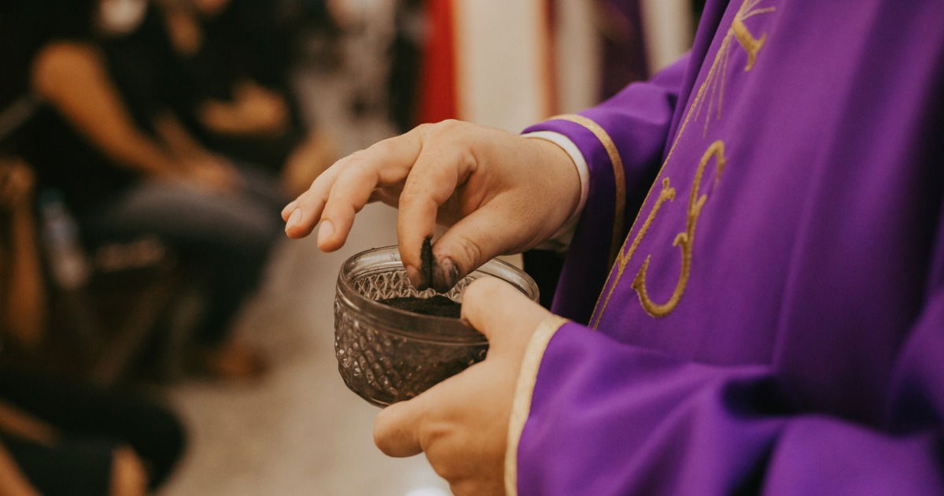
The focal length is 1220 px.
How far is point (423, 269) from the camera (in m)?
0.70
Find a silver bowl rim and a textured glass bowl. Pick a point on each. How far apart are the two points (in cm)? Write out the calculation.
Silver bowl rim: pixel (439, 322), depth ≈ 66.9 cm
Textured glass bowl: pixel (398, 334), depth ≈ 67.5 cm
Offset in the image plane ≈ 2.4 cm
Depth offset = 67.5 - 66.9 = 0.6 cm
Distance = √(offset in the image plane² + depth offset²) = √(2.4² + 0.6²) = 2.5 cm
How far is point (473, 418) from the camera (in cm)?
64.7
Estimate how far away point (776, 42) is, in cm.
68.1
